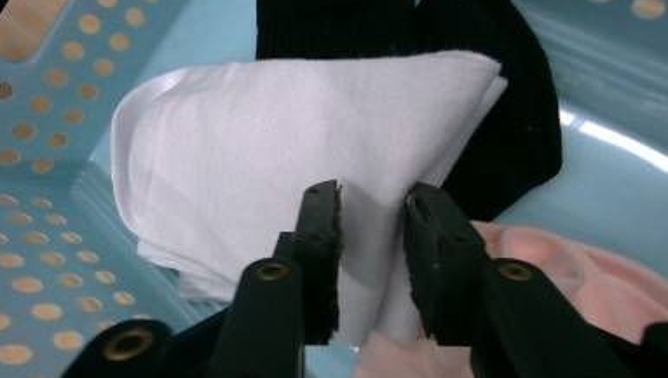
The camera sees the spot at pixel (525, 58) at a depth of 119 mm.
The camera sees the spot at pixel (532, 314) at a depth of 58 mm.
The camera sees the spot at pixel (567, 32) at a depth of 137 mm.
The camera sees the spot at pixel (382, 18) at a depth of 147 mm.
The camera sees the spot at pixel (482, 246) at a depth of 73 mm.
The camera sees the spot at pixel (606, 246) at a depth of 126 mm.
